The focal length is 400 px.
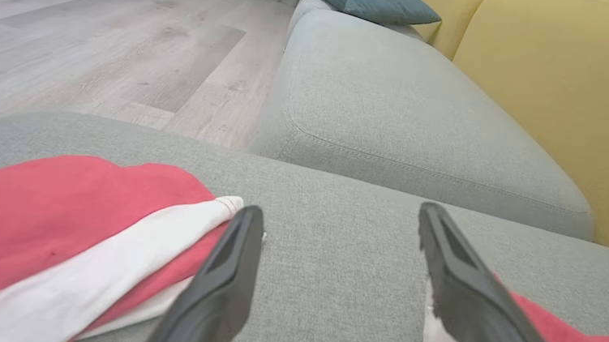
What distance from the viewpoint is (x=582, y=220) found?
0.600m

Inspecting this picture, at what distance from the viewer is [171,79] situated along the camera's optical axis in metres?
1.408

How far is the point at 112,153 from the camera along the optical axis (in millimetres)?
326

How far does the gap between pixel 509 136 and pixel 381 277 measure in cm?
56.5

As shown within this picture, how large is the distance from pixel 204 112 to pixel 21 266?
1.116 metres

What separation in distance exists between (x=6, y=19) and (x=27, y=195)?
1619 millimetres

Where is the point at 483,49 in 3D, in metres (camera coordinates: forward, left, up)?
(1.268, -0.590, 0.403)

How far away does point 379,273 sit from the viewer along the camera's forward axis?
26.3 cm

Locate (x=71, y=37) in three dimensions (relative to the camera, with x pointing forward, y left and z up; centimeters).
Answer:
(147.8, 82.5, 47.5)

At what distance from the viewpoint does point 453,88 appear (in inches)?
35.35

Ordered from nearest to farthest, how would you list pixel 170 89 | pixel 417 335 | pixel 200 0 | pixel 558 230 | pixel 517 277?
pixel 417 335 < pixel 517 277 < pixel 558 230 < pixel 170 89 < pixel 200 0

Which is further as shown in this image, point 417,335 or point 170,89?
point 170,89

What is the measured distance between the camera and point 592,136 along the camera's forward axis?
0.708 m

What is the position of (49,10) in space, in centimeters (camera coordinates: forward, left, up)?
(165.0, 100.9, 63.7)

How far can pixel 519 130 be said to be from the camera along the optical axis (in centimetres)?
79.8

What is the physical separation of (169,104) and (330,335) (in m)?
1.151

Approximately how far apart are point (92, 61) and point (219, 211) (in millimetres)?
1332

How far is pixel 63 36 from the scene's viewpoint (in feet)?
4.803

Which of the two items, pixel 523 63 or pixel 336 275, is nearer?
pixel 336 275

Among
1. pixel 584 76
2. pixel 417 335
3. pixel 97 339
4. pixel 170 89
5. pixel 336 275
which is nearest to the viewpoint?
pixel 97 339

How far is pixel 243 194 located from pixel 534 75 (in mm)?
927

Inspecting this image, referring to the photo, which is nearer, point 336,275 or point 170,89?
point 336,275

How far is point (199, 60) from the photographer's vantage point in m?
1.648
